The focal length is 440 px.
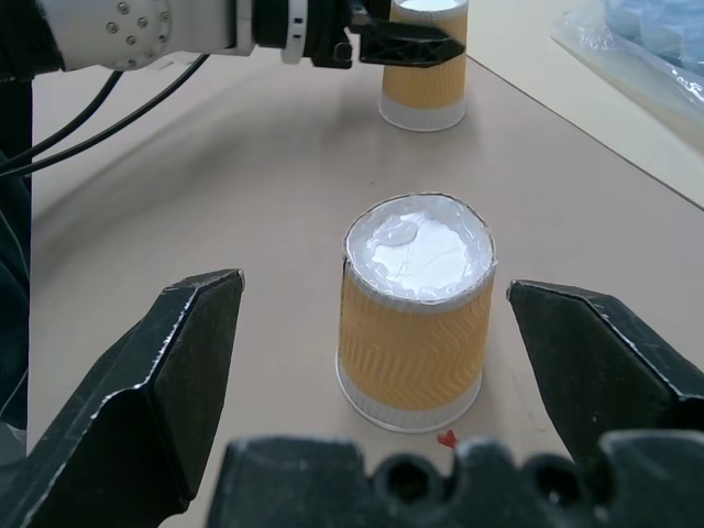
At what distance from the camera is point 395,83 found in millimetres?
311

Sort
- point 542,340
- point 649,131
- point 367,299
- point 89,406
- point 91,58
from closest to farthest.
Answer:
point 89,406 < point 542,340 < point 367,299 < point 91,58 < point 649,131

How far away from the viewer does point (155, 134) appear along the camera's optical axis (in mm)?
345

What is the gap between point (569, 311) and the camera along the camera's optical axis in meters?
0.079

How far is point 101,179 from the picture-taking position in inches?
12.27

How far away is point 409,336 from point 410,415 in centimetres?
4.8

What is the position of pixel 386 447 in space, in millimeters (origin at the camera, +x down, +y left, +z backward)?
(79, -17, -186)

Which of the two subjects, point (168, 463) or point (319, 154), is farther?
point (319, 154)

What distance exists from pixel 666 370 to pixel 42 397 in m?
0.245

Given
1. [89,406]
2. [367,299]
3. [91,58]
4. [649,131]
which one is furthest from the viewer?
[649,131]

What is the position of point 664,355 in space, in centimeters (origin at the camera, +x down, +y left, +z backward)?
(1.4, -4.7, -6.3)

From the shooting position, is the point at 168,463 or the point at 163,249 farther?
the point at 163,249

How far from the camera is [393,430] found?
7.45 inches

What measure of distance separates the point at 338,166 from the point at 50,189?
205 millimetres

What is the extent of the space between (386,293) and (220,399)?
0.073 meters

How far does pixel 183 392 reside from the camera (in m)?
0.066

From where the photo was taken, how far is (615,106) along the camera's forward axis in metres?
0.349

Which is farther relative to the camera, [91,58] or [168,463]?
[91,58]

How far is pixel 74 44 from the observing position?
23.8 cm

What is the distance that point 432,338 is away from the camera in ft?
0.495

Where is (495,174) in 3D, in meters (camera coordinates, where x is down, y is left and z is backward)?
(-0.061, -0.103, -0.300)

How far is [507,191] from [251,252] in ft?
0.559
